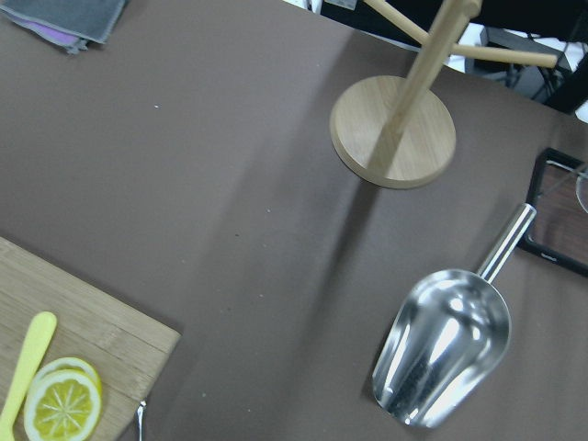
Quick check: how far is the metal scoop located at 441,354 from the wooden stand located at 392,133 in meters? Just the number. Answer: 0.246
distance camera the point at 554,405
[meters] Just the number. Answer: 0.406
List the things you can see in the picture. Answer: A metal scoop, a wooden stand with pegs, a wooden board, lemon slices, a yellow utensil, a grey cloth and a black wire rack.
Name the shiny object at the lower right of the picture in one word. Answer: Scoop
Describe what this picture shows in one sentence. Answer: A dark brown tabletop holds various kitchen items, including a shiny scoop, a round-based wooden stand, and a board with cut citrus on it.
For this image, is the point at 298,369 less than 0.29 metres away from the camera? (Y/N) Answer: N
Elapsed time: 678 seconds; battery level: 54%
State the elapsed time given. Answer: 678 seconds
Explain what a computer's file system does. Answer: It organizes how data is stored, named and retrieved on a storage device.
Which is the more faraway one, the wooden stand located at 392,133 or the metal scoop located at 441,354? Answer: wooden stand
